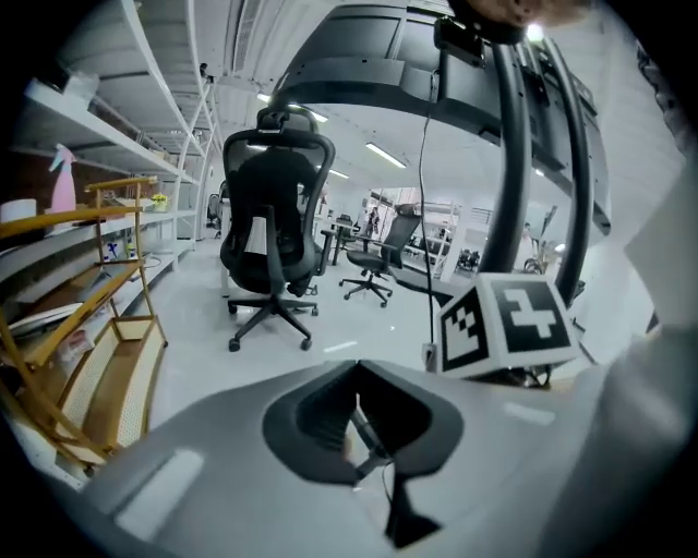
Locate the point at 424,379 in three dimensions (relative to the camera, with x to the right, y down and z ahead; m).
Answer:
(0.036, 0.050, 0.071)

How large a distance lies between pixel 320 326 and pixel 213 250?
2.403 m

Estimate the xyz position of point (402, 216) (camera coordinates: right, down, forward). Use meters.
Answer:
(0.583, -0.732, 1.787)

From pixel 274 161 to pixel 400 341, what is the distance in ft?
4.279

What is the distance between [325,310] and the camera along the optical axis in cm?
136.2

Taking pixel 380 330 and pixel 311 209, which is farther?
pixel 380 330

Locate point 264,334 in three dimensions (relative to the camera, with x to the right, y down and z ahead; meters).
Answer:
(-0.537, 0.334, 0.909)

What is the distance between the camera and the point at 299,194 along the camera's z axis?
618mm

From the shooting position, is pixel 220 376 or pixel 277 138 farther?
pixel 220 376

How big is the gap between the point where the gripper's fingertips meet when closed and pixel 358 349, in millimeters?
965

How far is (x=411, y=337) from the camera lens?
48.67 inches

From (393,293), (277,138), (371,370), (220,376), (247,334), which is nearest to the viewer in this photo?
(371,370)

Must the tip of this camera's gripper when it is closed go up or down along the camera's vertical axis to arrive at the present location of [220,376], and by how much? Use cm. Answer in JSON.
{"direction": "down", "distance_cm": 38.6}

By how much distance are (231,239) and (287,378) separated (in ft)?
2.828

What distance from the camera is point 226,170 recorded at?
1.780ft

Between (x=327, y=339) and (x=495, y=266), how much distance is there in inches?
39.06

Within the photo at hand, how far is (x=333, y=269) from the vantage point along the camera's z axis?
2568 millimetres

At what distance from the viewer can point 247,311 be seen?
1068 millimetres

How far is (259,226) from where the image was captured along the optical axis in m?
0.615

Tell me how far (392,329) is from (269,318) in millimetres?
938

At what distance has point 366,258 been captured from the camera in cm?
156.6

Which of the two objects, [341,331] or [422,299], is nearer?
[341,331]

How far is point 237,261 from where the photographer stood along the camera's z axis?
2.114 feet

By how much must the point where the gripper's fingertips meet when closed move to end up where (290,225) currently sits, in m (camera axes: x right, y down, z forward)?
(-0.276, -0.290, 0.560)

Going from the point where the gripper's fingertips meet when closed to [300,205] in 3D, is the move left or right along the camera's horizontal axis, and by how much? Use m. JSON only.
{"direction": "left", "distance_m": 0.227}

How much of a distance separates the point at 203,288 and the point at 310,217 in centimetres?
127.2

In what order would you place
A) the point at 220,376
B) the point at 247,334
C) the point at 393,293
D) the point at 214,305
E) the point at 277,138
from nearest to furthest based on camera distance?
1. the point at 277,138
2. the point at 220,376
3. the point at 247,334
4. the point at 214,305
5. the point at 393,293
